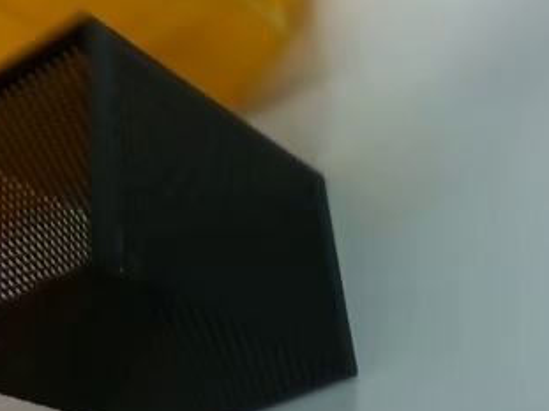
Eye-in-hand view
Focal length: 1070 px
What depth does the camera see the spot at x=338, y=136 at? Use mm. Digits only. 349
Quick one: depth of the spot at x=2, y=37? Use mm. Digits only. 330
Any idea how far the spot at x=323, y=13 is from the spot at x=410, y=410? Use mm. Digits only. 148
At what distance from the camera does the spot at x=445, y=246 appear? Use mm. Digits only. 308
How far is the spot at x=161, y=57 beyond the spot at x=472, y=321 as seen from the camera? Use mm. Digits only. 54
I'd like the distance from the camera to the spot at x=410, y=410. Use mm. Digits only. 294
